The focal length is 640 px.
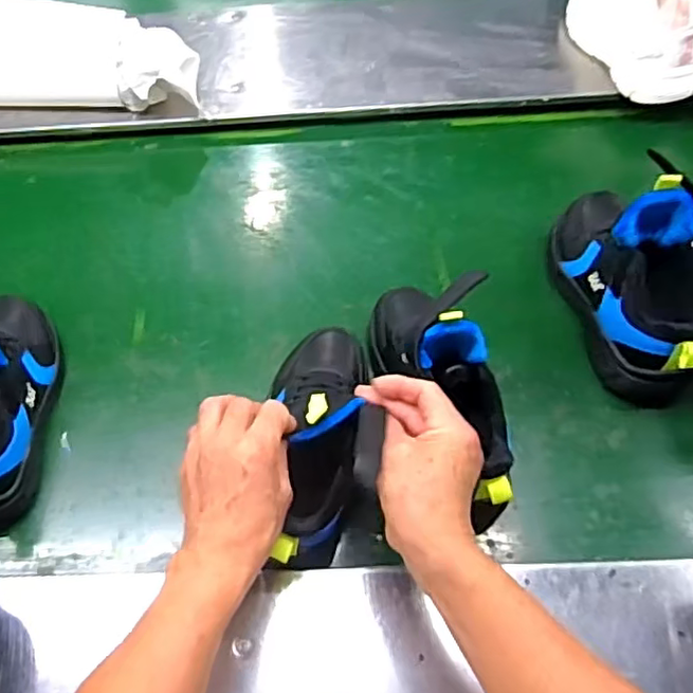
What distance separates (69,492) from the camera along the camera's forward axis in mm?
566

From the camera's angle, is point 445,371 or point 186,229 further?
point 186,229

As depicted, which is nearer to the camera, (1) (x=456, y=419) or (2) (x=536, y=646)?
(2) (x=536, y=646)

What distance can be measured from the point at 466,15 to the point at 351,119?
0.810 feet

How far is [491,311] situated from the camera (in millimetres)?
707

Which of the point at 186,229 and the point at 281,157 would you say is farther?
the point at 281,157

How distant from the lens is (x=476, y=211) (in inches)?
31.30

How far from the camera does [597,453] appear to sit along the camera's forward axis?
640mm

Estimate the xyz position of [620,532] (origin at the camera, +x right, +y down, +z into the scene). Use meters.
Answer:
(0.233, 0.165, 0.608)

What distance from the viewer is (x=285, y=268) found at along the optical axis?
747mm

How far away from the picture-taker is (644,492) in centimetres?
62.6

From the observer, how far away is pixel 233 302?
0.702m

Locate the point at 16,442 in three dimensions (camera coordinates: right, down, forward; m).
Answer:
(-0.291, 0.084, 0.522)

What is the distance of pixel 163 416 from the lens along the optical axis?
2.046ft

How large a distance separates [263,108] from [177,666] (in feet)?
2.354

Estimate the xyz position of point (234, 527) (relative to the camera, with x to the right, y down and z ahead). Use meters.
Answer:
(-0.078, 0.123, 0.427)

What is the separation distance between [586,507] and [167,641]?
405 mm

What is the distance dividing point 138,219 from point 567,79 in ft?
2.050

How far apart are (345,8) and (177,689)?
93.5 centimetres

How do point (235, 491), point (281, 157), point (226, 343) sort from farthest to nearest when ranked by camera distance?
point (281, 157) > point (226, 343) > point (235, 491)

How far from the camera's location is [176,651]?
0.362m

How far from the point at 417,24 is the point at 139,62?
1.336 feet

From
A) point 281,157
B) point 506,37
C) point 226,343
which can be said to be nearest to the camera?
point 226,343
